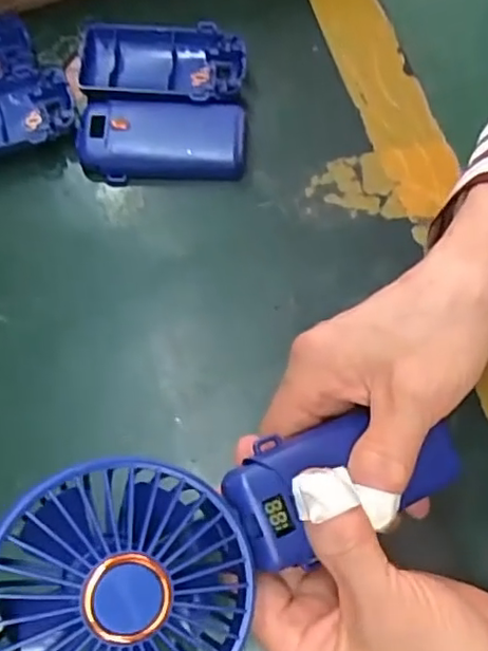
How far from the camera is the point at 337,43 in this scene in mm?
418

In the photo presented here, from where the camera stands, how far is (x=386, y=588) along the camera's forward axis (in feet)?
0.639

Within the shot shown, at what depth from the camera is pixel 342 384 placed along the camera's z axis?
23.5 centimetres

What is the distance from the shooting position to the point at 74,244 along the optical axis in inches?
14.59

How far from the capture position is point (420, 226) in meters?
0.365

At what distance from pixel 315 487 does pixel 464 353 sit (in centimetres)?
7.0

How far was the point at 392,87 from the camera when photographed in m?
0.402

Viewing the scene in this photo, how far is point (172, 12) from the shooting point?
0.429 m

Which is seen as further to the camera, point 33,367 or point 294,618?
point 33,367

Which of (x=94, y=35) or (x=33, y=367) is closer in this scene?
(x=33, y=367)

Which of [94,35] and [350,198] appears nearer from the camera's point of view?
[350,198]

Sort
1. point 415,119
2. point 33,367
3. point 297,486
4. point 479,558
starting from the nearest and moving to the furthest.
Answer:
point 297,486 < point 479,558 < point 33,367 < point 415,119

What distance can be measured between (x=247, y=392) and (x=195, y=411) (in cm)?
2.8

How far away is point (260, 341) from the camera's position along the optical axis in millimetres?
343

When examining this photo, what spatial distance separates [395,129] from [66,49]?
207 millimetres

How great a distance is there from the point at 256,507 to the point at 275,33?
33.9 cm

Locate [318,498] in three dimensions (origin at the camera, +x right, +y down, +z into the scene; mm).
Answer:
(25, 59, 213)

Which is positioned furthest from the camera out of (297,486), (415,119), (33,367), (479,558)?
(415,119)

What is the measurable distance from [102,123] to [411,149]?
6.91 inches

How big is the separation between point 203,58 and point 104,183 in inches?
3.90

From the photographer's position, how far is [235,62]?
406 millimetres

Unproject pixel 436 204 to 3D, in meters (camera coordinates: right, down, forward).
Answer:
(0.109, -0.066, 0.373)

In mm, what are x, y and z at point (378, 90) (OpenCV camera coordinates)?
(80, -135, 402)
